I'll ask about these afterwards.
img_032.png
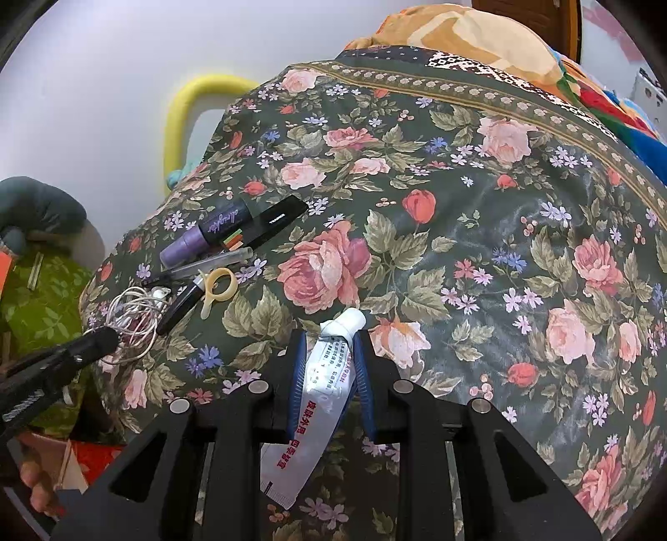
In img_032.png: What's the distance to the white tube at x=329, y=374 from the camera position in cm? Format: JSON {"result_cm": 10.9}
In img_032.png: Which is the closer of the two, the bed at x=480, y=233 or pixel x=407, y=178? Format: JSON {"result": "bed at x=480, y=233"}
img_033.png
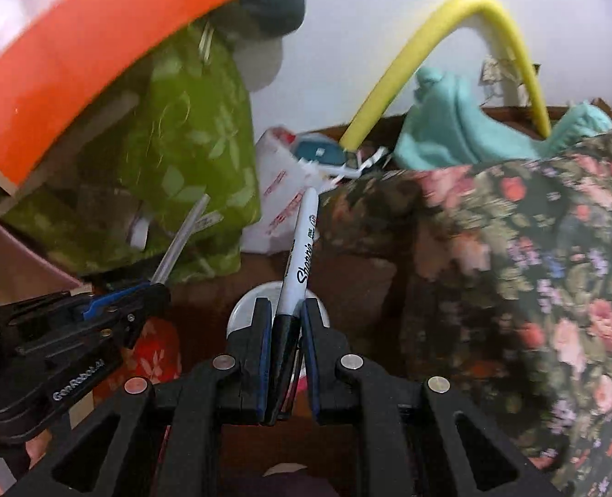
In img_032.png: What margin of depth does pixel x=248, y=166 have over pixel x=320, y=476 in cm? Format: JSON {"result_cm": 12.6}
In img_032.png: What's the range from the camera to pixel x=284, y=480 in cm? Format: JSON {"result_cm": 8.5}
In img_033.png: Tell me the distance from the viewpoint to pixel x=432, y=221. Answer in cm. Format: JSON {"result_cm": 22.6}
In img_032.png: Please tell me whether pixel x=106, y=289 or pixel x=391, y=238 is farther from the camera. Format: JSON {"result": "pixel x=106, y=289"}
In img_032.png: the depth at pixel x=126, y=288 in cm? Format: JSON {"result_cm": 22.5}
